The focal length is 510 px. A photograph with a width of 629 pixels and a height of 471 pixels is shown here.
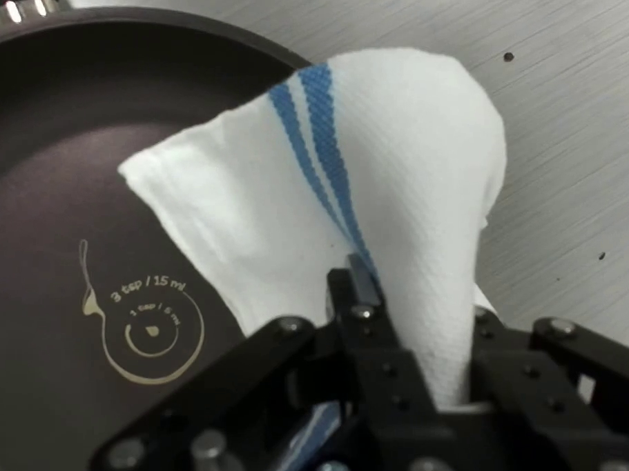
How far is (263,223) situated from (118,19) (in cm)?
12.8

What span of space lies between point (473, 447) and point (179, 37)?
22.0cm

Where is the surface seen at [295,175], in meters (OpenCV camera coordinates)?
(-0.006, -0.019, 0.161)

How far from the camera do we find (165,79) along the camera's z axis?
0.264 m

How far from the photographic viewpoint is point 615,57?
327mm

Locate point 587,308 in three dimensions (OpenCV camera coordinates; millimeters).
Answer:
(174, 47, 332)

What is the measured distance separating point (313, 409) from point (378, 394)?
0.037 m

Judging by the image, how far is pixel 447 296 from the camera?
12.4cm

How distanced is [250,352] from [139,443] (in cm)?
3.2

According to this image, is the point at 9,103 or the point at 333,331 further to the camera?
the point at 9,103

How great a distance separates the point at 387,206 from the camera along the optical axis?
0.132 meters

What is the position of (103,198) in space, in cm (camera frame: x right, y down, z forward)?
(-11.8, -2.1, 27.9)

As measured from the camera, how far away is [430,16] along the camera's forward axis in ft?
1.014

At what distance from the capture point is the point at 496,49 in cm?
31.4

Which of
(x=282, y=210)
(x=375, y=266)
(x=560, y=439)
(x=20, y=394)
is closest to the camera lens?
(x=560, y=439)

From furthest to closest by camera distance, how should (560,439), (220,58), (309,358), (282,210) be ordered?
(220,58) → (282,210) → (309,358) → (560,439)

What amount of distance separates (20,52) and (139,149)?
0.073m

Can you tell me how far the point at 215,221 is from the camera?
179mm

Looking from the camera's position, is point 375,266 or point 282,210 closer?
point 375,266

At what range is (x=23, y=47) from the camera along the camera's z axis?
0.227 metres

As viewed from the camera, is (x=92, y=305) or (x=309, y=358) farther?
(x=92, y=305)

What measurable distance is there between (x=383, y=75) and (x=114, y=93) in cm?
18.5

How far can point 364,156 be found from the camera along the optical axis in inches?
5.37
